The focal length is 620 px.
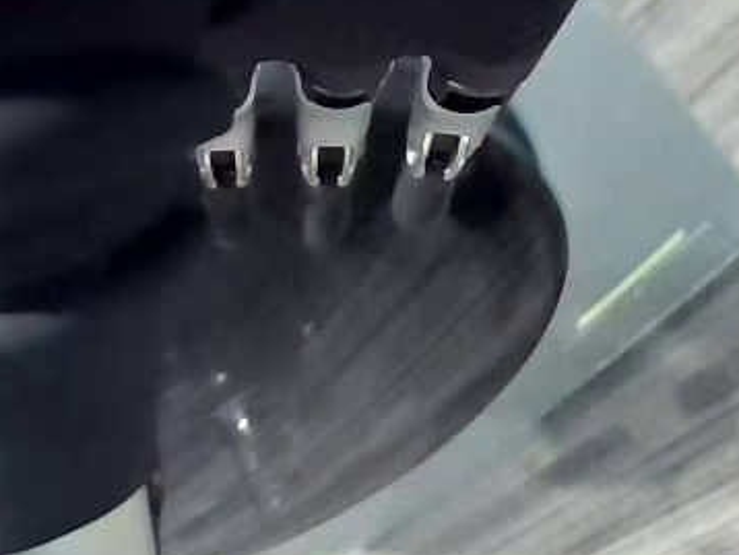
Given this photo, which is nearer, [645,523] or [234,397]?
[234,397]

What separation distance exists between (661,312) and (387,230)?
508mm

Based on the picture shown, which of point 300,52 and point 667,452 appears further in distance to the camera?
point 667,452

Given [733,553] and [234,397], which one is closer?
[234,397]

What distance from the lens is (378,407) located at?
0.262 m

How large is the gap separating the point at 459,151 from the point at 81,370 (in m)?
0.107

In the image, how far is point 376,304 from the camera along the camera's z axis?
21.2cm

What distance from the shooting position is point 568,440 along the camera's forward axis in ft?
2.218

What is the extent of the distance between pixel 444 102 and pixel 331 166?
4.2cm

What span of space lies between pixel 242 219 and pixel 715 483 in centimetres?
57.9

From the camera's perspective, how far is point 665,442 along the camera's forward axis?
2.023 ft

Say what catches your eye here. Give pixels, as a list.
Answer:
- door glass (347, 318)

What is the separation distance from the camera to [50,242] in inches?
2.03

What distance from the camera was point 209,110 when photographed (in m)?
0.062

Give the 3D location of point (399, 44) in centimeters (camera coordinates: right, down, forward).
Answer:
(0.3, -2.8, 7.6)

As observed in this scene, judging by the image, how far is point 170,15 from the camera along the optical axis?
0.050 m

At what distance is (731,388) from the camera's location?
587mm

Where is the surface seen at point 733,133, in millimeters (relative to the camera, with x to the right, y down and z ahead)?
(326, -130, 597)
